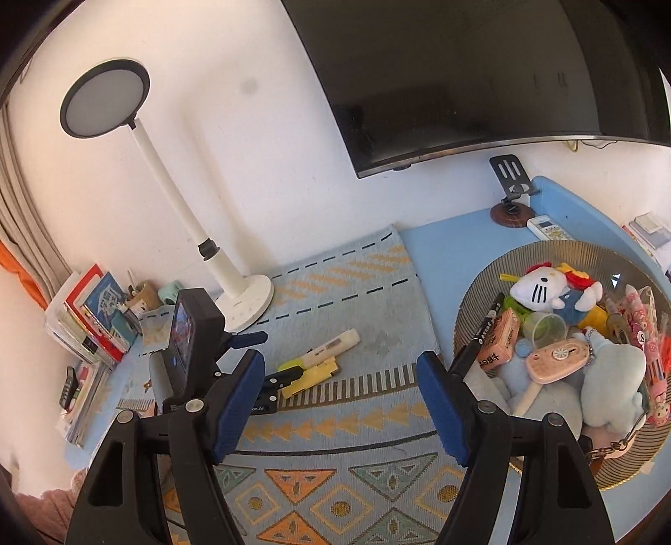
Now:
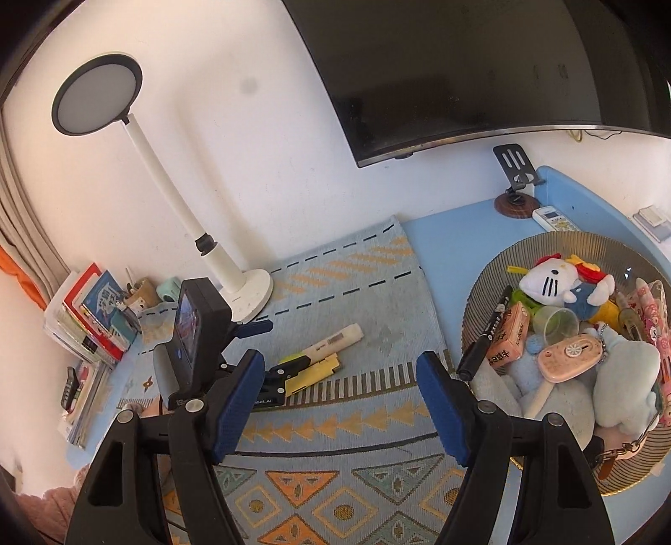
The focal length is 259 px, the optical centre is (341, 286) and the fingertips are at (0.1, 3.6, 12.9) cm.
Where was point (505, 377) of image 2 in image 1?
[495, 379]
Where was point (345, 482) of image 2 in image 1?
[342, 479]
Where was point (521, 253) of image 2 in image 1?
[514, 261]
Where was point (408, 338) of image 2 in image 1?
[404, 343]
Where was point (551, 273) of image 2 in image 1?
[540, 281]
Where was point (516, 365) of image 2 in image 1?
[506, 368]
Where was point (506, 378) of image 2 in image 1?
[496, 380]
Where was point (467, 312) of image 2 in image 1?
[460, 318]
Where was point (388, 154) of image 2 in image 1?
[387, 166]
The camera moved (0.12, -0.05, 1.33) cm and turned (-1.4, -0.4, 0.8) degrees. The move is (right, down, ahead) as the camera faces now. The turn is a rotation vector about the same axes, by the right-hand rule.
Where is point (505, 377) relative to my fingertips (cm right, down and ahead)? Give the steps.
Match in image 1: (495, 379)
Lens distortion: too large to triangulate
Depth ≈ 16.0 cm
Right of the camera ≈ 12.5 cm
Down from the camera ≈ 6.9 cm
Offset = (right, down, depth) − fingertips = (12.5, 6.9, 16.0) − (0.1, 3.6, 12.9) = (12.4, 3.3, 3.1) cm
Would closing now pinch that exact spot? no
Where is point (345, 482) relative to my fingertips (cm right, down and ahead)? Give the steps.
Match in image 1: (342, 479)
Lens distortion: large, but it has little effect on this depth
Corrected for the turn = (342, 479) rotated by (1.4, 0.4, -0.8) degrees = (346, 469)
Disparity in y = 469 − 482 = -13 px
Pixels from centre = 469 − 286 = 183 px
Depth = (focal length × move down − pixels from centre × move ahead) / disparity = (259 × (-0.05) − 183 × 1.33) / (-13) = (-12.95 − 243.39) / (-13) = -256.34 / (-13) = 19.7 cm
Right of the camera ≈ 0.4 cm
Down from the camera ≈ 18.8 cm
Offset = (right, down, depth) − fingertips = (0.4, 18.8, 19.7) − (0.1, 3.6, 12.9) = (0.3, 15.2, 6.8) cm
Would closing now pinch that exact spot? no
